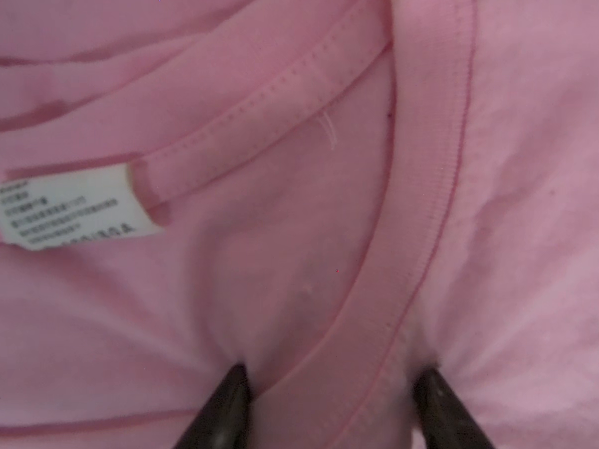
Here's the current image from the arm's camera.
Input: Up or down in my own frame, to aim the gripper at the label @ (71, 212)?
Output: up
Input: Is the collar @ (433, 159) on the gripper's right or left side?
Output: right
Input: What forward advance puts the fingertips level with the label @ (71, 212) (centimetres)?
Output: 0.7
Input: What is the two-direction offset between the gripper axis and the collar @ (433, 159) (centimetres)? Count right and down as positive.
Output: 2.3, -5.8
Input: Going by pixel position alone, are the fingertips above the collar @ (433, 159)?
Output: no
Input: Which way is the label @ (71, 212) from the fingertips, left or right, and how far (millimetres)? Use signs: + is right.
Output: -63
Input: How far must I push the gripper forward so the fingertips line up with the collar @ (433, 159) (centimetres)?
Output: 1.3
